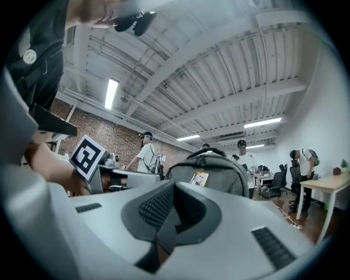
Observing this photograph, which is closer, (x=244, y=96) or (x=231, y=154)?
(x=244, y=96)

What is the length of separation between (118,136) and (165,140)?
226.6 centimetres

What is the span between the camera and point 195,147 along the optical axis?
523.9 centimetres

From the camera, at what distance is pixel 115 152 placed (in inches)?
108.06

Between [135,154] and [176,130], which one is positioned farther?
[176,130]

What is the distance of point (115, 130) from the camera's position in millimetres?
2835

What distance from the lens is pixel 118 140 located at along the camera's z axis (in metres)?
2.89

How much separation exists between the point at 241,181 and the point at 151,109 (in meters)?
2.69

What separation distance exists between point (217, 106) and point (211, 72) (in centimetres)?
93.2

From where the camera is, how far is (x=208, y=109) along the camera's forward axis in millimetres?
2262

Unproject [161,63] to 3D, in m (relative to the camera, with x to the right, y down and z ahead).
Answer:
(-0.281, -1.548, 1.341)

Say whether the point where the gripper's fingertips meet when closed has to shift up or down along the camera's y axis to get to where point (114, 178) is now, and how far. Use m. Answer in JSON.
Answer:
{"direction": "down", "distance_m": 0.029}

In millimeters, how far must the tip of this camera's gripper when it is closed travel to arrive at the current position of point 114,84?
1959

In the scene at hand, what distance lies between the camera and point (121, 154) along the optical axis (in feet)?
9.52

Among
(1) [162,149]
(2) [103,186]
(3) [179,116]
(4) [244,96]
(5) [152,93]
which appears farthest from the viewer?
(1) [162,149]

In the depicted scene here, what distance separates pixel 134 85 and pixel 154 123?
7.123 feet

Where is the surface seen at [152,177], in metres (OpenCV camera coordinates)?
(-0.050, 0.089, 0.175)

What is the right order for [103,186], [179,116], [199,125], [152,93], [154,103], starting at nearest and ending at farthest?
[103,186] → [152,93] → [154,103] → [179,116] → [199,125]

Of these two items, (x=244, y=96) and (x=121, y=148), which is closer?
(x=244, y=96)

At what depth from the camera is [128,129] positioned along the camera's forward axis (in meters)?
3.23

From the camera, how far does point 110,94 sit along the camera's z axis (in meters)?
1.46

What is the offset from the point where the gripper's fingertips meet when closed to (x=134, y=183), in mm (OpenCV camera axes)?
(-76, 40, 43)

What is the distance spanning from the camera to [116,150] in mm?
2782

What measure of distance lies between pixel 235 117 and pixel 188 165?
3.36m

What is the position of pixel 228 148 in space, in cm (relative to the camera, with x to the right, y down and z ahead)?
(332.6, 58.7, 454.2)

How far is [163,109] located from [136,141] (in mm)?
1816

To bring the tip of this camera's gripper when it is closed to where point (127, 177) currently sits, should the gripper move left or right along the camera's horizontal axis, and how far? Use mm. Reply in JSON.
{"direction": "left", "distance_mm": 91}
